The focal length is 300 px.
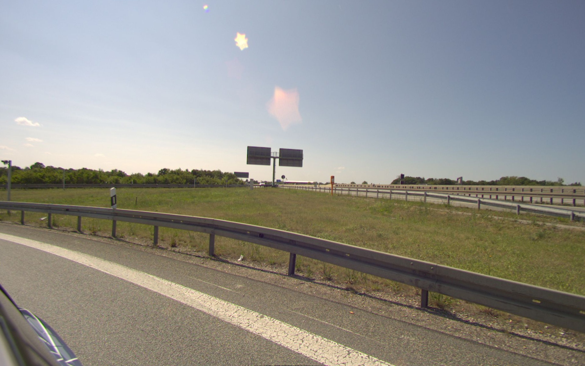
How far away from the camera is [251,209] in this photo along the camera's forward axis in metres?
15.7

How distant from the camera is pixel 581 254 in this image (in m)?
5.48

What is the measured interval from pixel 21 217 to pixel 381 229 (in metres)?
15.9

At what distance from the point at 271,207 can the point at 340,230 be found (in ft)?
25.7

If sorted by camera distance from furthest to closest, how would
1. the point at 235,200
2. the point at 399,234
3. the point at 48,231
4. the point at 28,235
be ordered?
the point at 235,200
the point at 48,231
the point at 28,235
the point at 399,234

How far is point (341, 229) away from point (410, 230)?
193 centimetres

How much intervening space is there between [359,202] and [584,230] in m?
13.1

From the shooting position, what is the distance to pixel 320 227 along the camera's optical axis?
9.38 meters

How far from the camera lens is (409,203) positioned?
59.5 ft

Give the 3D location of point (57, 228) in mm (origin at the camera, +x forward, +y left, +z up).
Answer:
(10175, 7723, -1504)

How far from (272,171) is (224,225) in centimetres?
6302

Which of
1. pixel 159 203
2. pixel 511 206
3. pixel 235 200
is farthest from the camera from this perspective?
pixel 235 200

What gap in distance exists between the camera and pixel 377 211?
15895mm

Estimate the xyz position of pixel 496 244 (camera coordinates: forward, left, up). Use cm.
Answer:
(670, -459, -134)

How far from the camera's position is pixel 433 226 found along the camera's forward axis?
963 cm

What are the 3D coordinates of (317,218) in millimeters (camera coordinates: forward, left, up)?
(11286, -1078, -1328)

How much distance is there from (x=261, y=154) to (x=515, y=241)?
67893 millimetres

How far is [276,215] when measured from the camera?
12.9 meters

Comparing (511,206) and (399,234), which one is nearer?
(399,234)

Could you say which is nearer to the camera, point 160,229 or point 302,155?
point 160,229

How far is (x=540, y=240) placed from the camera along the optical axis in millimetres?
7755

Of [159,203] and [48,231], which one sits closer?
[48,231]

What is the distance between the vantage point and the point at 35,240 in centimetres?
776
